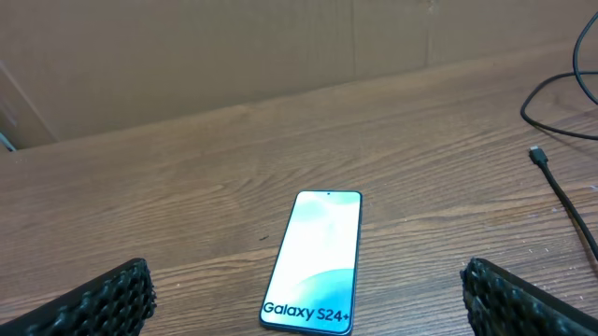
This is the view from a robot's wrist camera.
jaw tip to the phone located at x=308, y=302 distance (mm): 167
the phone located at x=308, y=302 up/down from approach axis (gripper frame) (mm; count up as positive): -133
